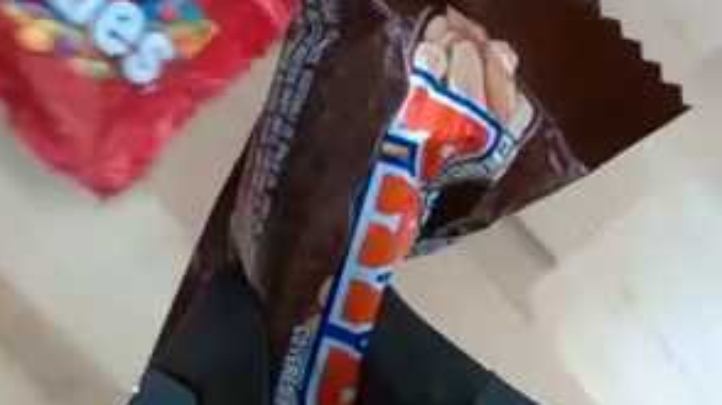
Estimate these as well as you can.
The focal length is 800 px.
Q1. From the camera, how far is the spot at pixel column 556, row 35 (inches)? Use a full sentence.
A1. The spot at pixel column 556, row 35 has a depth from the camera of 3.5 in.

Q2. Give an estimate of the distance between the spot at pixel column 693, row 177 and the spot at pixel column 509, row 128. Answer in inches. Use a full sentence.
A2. The distance from the spot at pixel column 693, row 177 to the spot at pixel column 509, row 128 is 3.6 in.

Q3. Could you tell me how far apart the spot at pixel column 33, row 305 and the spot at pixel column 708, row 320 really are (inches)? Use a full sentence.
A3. Going straight from the spot at pixel column 33, row 305 to the spot at pixel column 708, row 320 covers 5.8 in.

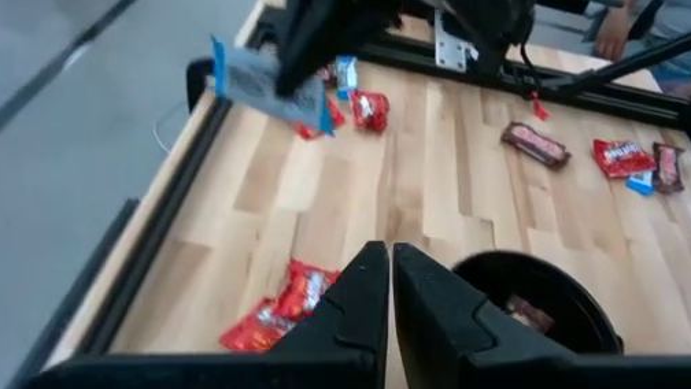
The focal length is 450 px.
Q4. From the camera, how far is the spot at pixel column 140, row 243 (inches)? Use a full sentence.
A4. The spot at pixel column 140, row 243 has a depth from the camera of 17.3 in.

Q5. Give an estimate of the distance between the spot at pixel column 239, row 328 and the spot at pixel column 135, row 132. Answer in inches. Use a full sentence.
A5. The distance from the spot at pixel column 239, row 328 to the spot at pixel column 135, row 132 is 58.9 in.

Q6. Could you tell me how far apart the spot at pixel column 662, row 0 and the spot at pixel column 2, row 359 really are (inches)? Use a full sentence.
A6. Going straight from the spot at pixel column 662, row 0 to the spot at pixel column 2, row 359 covers 79.1 in.

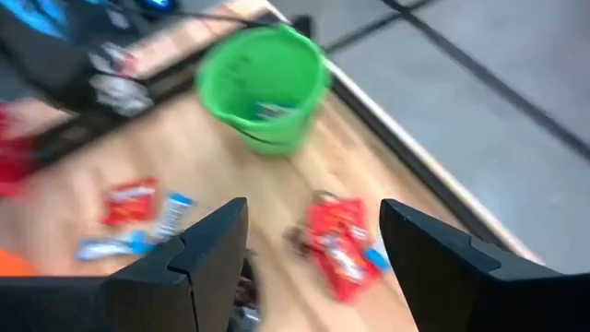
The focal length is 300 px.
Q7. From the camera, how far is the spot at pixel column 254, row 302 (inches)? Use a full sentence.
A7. The spot at pixel column 254, row 302 has a depth from the camera of 15.1 in.

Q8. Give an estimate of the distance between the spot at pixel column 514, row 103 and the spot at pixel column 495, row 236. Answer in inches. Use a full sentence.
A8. The distance from the spot at pixel column 514, row 103 to the spot at pixel column 495, row 236 is 56.5 in.

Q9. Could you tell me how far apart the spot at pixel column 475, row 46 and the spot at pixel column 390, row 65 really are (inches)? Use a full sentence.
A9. Going straight from the spot at pixel column 475, row 46 to the spot at pixel column 390, row 65 covers 20.0 in.

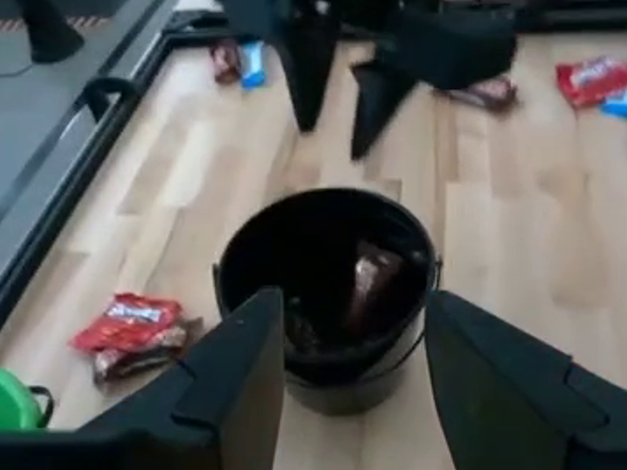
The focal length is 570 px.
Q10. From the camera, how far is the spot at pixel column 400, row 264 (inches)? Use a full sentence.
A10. The spot at pixel column 400, row 264 has a depth from the camera of 17.1 in.

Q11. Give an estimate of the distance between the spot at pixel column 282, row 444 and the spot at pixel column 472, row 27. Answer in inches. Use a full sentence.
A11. The distance from the spot at pixel column 282, row 444 to the spot at pixel column 472, row 27 is 12.4 in.

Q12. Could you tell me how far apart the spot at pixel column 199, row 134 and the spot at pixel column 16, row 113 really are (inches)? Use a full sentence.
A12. Going straight from the spot at pixel column 199, row 134 to the spot at pixel column 16, row 113 covers 82.8 in.

